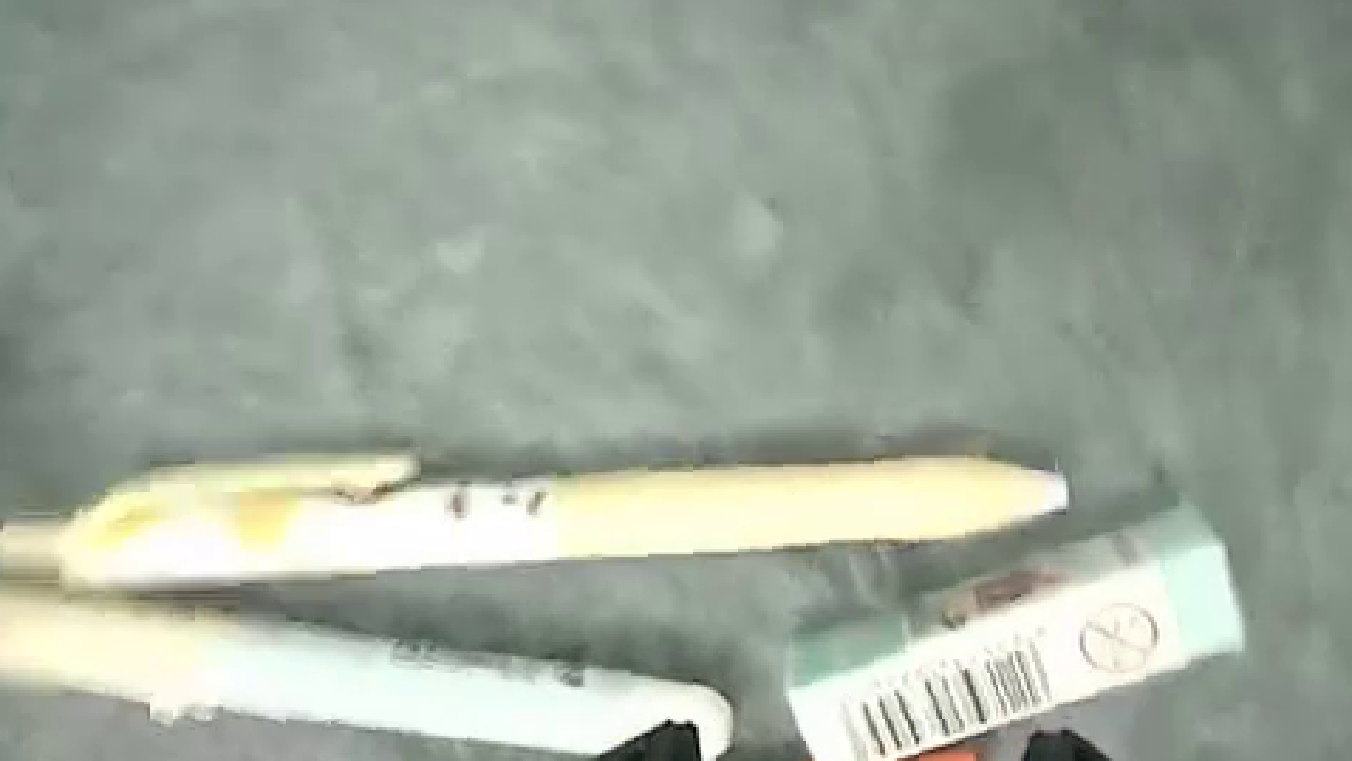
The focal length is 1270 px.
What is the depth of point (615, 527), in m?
0.174
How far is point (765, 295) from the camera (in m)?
0.172
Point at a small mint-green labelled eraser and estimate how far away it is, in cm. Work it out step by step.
Position in the image: (1011, 649)
Edge pixels: (792, 714), (1229, 568)
Size in pixels = √((1229 − 792)² + (714 − 568)²) = 461 px
Actual size ≈ 6.1 cm
Depth = focal length × actual size / size in pixels = 1270 × 6.1 / 461 = 16.8 cm
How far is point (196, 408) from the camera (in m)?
0.180
